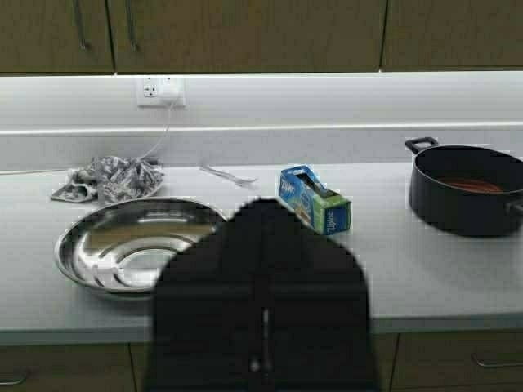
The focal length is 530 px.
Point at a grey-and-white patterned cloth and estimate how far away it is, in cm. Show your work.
Position in the image: (122, 179)
Opposite edges: (69, 179), (162, 179)
Span in pixels = 162 - 69 = 93 px
Actual span ≈ 19.3 cm
Depth = focal length × actual span / span in pixels = 530 × 19.3 / 93 = 110.0 cm
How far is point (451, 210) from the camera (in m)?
0.97
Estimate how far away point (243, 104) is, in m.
1.19
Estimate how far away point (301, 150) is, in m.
1.24
